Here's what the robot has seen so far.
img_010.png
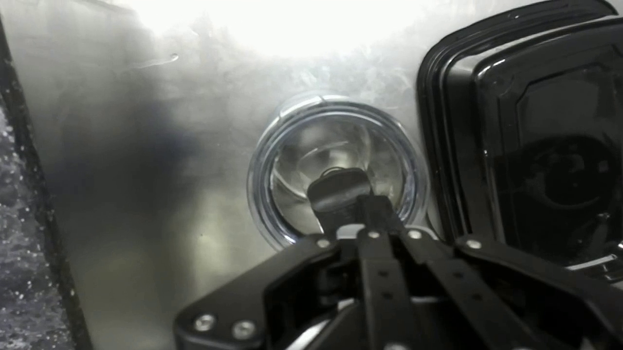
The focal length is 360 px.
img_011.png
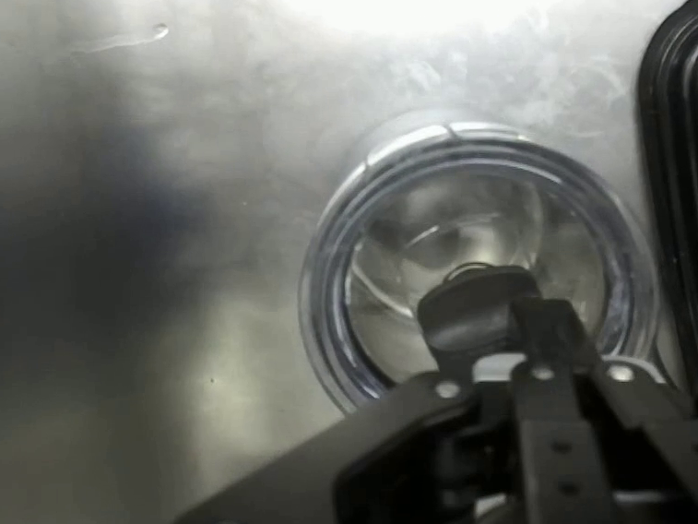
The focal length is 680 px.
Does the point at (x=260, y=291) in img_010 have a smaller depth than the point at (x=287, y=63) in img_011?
Yep
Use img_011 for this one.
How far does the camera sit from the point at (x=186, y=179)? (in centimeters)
27.3 centimetres
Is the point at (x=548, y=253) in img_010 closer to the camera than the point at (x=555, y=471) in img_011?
Nope
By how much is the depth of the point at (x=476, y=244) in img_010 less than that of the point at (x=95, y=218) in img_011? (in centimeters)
15.5 centimetres
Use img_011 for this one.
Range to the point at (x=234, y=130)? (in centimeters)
26.8 centimetres
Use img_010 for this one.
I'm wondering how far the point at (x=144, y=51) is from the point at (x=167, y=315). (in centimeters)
19.4 centimetres
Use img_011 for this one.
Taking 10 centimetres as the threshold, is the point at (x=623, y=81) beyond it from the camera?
Yep
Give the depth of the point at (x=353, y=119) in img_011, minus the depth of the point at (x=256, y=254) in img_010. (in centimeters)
-4.4 centimetres
